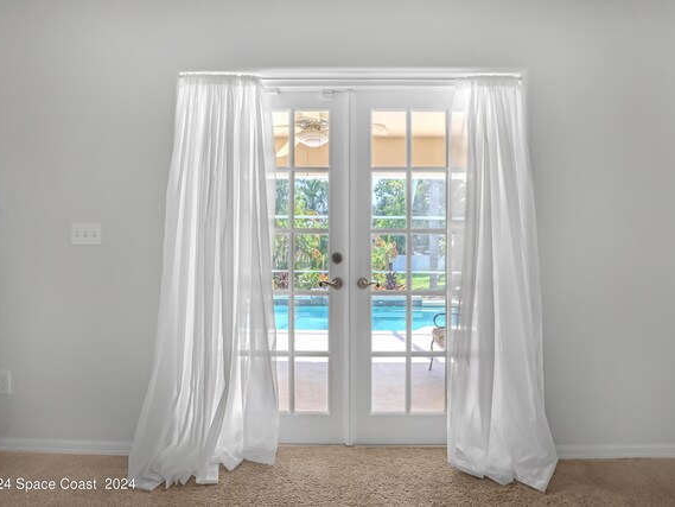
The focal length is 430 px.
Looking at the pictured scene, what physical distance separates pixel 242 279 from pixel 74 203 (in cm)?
108

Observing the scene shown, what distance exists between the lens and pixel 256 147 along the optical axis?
236 centimetres

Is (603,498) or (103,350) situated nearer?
(603,498)

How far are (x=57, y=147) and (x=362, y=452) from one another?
2419 mm

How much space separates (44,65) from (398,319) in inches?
97.3

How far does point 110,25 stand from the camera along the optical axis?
247cm

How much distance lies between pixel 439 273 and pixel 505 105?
0.98m

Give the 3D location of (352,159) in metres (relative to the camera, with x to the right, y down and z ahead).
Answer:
(0.09, -0.54, 2.49)

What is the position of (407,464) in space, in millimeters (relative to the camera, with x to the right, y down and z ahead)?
(372, 1120, 2296)

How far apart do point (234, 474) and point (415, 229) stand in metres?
1.62

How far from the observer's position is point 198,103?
2.35 meters

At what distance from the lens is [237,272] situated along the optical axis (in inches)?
92.3

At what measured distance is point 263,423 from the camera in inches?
91.2

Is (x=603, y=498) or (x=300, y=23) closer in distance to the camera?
(x=603, y=498)

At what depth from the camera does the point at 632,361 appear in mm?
2389

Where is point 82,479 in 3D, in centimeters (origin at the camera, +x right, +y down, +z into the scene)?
(-129, 114, 223)

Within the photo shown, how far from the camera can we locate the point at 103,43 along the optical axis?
2.47 m

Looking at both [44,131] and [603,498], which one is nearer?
[603,498]

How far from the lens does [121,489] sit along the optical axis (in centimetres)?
214

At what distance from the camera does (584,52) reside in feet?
7.82

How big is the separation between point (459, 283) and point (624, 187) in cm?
109
